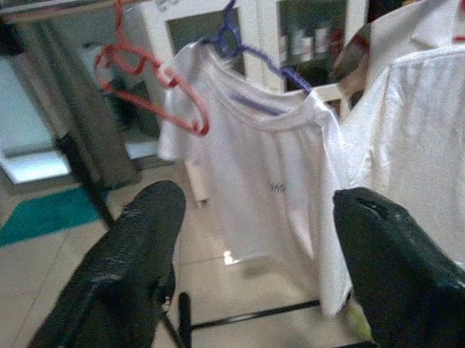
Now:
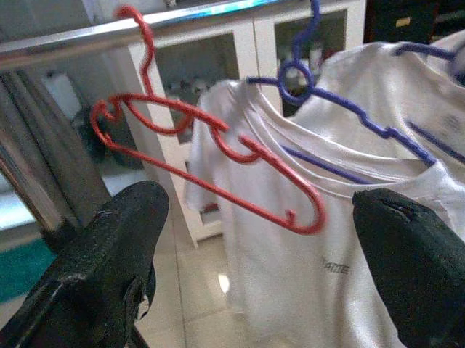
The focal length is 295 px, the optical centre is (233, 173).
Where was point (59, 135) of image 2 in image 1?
[87, 97]
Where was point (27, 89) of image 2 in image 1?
[62, 54]
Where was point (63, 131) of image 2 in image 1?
[90, 93]
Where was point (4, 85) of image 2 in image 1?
[43, 49]
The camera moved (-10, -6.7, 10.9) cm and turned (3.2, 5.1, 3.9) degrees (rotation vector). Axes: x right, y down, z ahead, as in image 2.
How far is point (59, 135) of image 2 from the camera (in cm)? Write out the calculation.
Same point in image 1: (87, 97)
Lens distortion: small
Corrected for the turn = (87, 97) rotated by (-3.2, -5.1, -3.9) degrees = (50, 122)
Parallax in y = 122 - 135 = -13 px
Pixels from centre = 122 - 173 = -51 px
Depth = (focal length * move down - pixels from centre * move ahead) / parallax = (295 * (-6.7) - (-51) * 10.9) / (-13) = (-1976.5 - (-555.9)) / (-13) = -1420.6 / (-13) = 109.3 cm
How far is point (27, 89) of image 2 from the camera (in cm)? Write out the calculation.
Same point in image 1: (62, 54)
Lens distortion: small
Corrected for the turn = (62, 54) rotated by (-3.2, -5.1, -3.9) degrees = (21, 80)
Parallax in y = 80 - 89 = -9 px, too small to triangulate
Depth by eye ~ 97.3 cm
